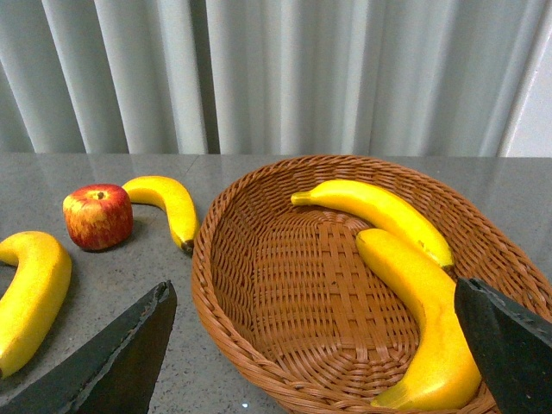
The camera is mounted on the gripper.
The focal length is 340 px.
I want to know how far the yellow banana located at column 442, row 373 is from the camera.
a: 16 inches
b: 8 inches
b

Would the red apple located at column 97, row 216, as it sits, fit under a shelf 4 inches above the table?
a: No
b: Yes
b

